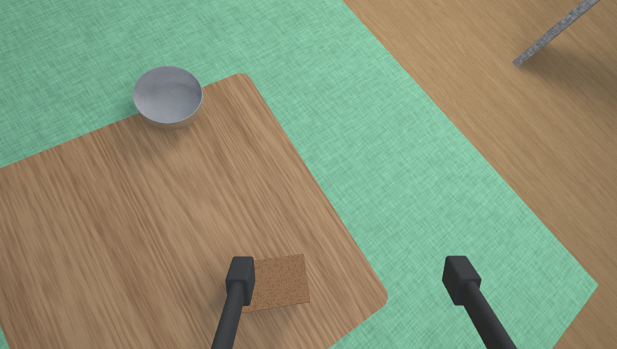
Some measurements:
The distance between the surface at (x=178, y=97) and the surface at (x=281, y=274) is 0.280 m.
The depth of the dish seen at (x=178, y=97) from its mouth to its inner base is 0.028 m.
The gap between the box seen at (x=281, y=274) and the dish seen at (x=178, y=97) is 0.188 m.
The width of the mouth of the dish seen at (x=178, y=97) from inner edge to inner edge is 0.081 m.
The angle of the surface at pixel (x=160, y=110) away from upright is 90 deg.
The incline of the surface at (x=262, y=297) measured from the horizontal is 0 deg.
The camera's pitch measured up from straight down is 22 deg.
